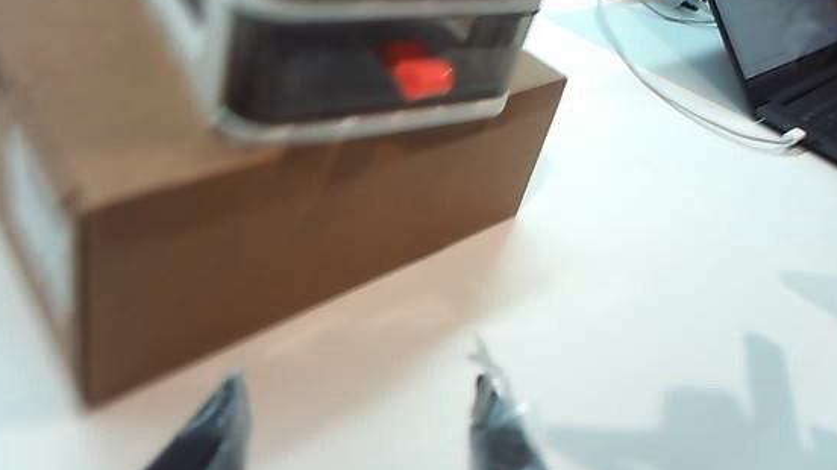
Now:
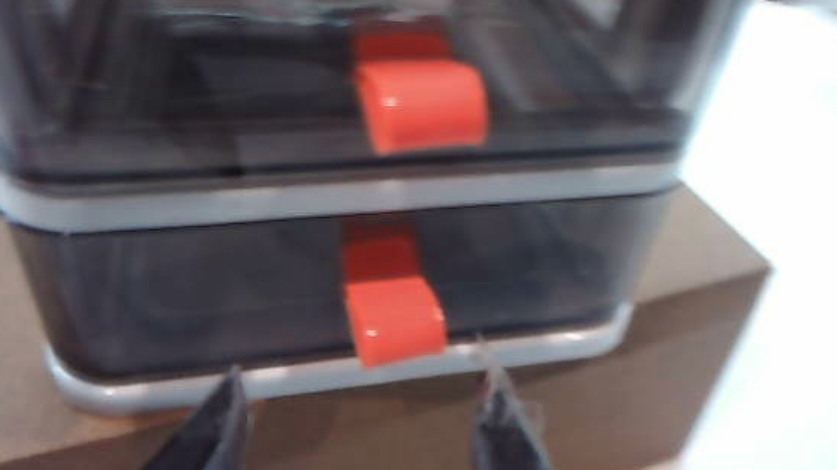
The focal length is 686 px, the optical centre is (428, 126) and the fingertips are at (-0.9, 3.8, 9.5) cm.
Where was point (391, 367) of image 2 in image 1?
[407, 117]
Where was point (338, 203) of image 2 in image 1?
[403, 12]
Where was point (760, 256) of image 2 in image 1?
[561, 74]
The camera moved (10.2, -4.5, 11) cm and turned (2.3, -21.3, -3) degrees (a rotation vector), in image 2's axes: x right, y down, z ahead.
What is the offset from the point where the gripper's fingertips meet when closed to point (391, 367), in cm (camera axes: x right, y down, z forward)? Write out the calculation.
In image 1: (407, 117)
Lens distortion: small
Corrected for the turn = (407, 117) rotated by (-2.3, 21.3, 3) degrees = (671, 151)
Parallax in x = 671 - 391 = 280 px
Pixels from centre = 671 - 428 = 243 px
Depth = (focal length * move right - pixels from centre * move ahead) / parallax = (686 * 10.2 - 243 * 11) / 280 = (6997.2 - 2673) / 280 = 4324.2 / 280 = 15.4 cm
Right of the camera = (x - centre x) * depth / focal length = (391 - 428) * 15.4 / 686 = -0.8 cm
Down from the camera = (y - centre y) * depth / focal length = (367 - 126) * 15.4 / 686 = 5.4 cm
From the fingertips = (right, down, depth) - fingertips = (-0.8, 5.4, 15.4) - (-0.9, 3.8, 9.5) = (0.1, 1.6, 5.9) cm
Between the fingers? no
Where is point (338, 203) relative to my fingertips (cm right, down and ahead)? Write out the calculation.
In image 1: (403, 12)
Lens distortion: small
Corrected for the turn = (403, 12) rotated by (-2.3, 21.3, 3) degrees = (672, 40)
Parallax in x = 672 - 338 = 334 px
Pixels from centre = 672 - 428 = 244 px
Depth = (focal length * move right - pixels from centre * move ahead) / parallax = (686 * 10.2 - 244 * 11) / 334 = (6997.2 - 2684) / 334 = 4313.2 / 334 = 12.9 cm
Right of the camera = (x - centre x) * depth / focal length = (338 - 428) * 12.9 / 686 = -1.7 cm
Down from the camera = (y - centre y) * depth / focal length = (203 - 126) * 12.9 / 686 = 1.4 cm
From the fingertips = (right, down, depth) - fingertips = (-1.7, 1.4, 12.9) - (-0.9, 3.8, 9.5) = (-0.8, -2.4, 3.4) cm
Between the fingers? no
